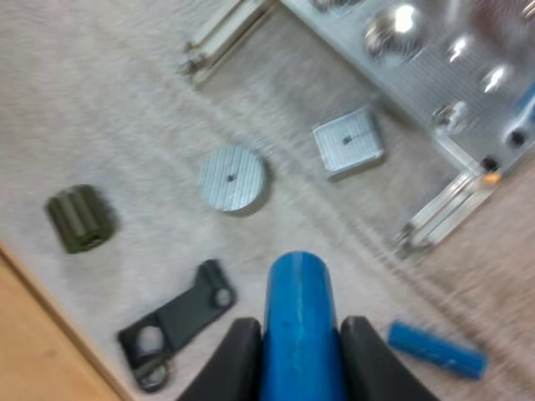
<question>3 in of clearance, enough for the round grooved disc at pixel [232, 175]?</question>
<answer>Yes</answer>
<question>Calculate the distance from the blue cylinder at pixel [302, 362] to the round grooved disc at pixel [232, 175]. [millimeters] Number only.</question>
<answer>289</answer>
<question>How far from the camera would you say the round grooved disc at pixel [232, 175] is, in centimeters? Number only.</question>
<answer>37.3</answer>
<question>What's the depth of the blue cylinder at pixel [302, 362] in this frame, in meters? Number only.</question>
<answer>0.091</answer>
